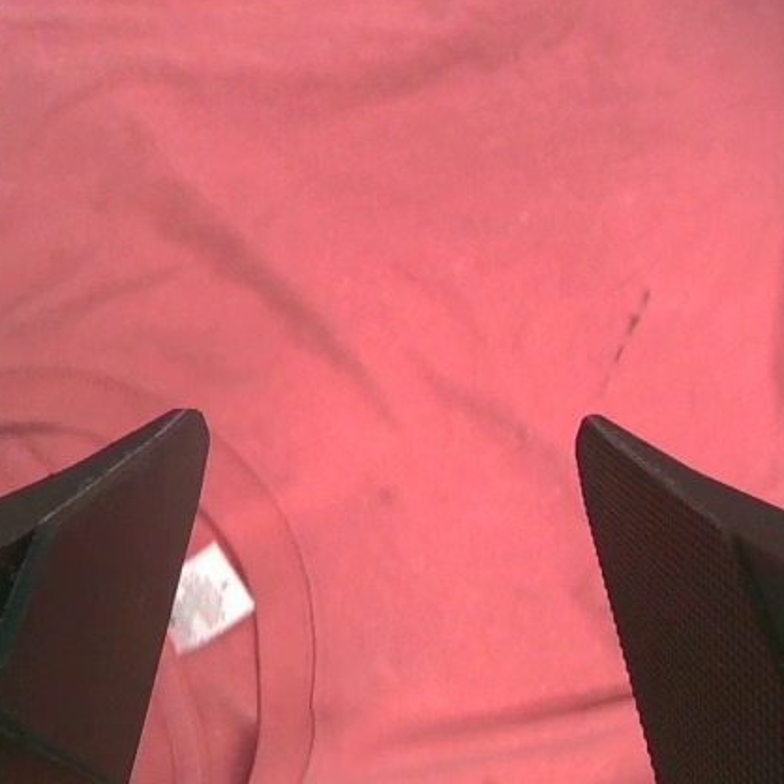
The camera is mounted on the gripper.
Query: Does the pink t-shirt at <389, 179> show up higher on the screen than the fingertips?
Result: yes
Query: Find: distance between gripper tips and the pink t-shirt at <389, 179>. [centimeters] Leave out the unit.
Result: 16.1
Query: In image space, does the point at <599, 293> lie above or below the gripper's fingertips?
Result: above
